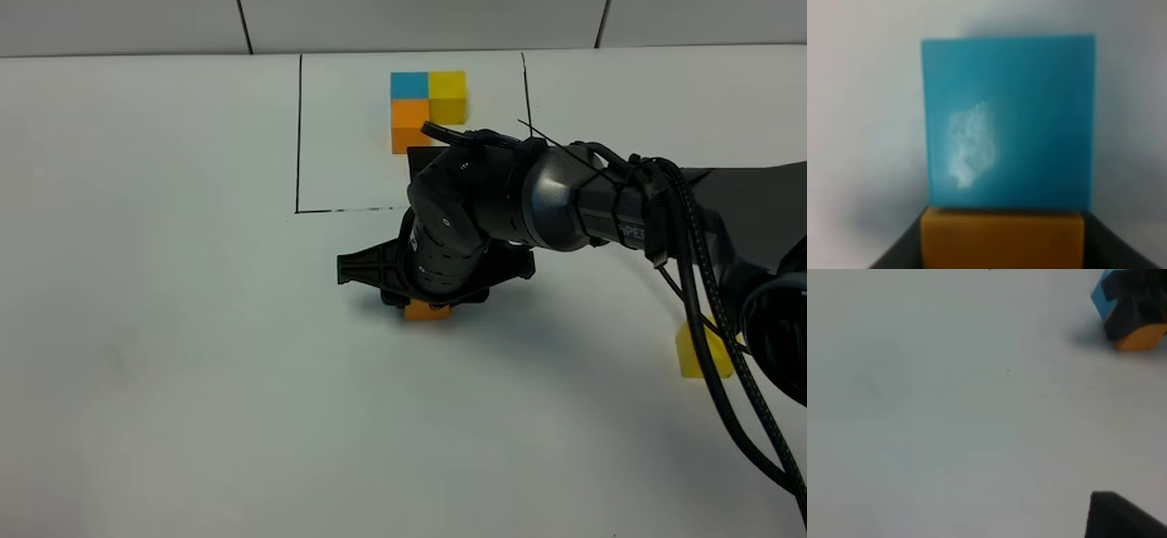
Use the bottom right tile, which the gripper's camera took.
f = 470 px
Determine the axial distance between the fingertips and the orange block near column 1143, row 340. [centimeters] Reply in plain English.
Along the tool axis, the orange block near column 1143, row 340 sits beyond the tool tip by 34.6 cm.

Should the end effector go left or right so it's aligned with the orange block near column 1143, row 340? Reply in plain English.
In the photo, the orange block near column 1143, row 340 is found to the right of the gripper.

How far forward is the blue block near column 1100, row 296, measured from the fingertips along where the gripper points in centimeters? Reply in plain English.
For the fingertips to be even with the blue block near column 1100, row 296, the arm must advance 39.4 cm.

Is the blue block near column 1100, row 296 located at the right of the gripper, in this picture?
yes

